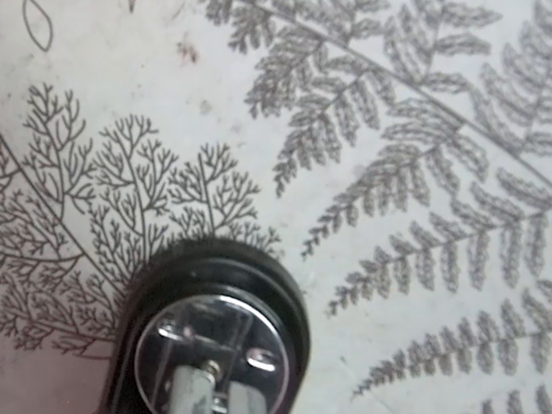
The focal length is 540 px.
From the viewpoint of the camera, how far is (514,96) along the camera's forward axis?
0.105m

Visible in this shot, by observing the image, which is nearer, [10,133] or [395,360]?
[10,133]

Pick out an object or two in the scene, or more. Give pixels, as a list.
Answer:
- black stapler (215, 289)

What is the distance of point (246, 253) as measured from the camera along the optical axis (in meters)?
0.105

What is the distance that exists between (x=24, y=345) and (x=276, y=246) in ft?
0.185

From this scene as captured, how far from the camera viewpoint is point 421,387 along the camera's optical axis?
0.396ft

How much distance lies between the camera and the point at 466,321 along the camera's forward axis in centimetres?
11.7

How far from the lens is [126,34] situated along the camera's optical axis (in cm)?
9.3

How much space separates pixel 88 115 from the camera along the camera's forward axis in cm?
9.6

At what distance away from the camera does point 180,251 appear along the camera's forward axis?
10.3 cm

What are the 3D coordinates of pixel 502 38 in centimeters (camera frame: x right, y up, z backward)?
(3.7, 2.7, -10.2)

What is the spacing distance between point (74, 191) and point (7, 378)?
0.142 ft

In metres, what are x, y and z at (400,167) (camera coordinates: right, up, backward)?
(0.021, 0.007, -0.106)

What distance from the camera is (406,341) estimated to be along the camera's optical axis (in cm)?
11.7

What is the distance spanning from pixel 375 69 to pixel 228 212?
1.41 inches

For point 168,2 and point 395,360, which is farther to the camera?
point 395,360
